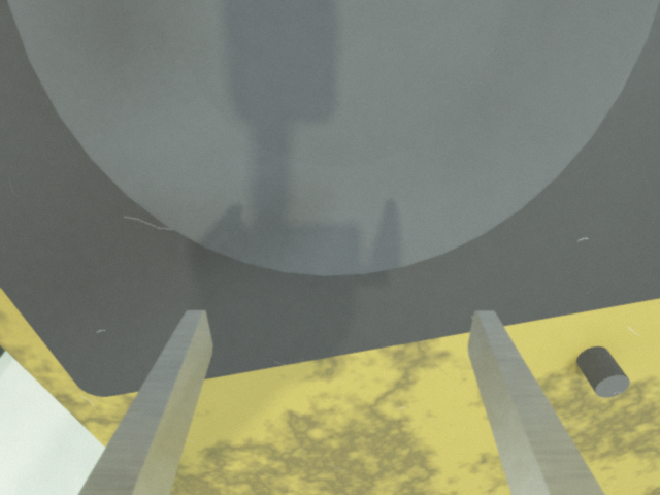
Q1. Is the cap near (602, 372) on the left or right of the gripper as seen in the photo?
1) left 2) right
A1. 2) right

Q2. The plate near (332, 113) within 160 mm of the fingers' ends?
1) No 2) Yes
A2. 2) Yes

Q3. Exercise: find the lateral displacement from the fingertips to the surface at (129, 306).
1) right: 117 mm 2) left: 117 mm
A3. 2) left: 117 mm

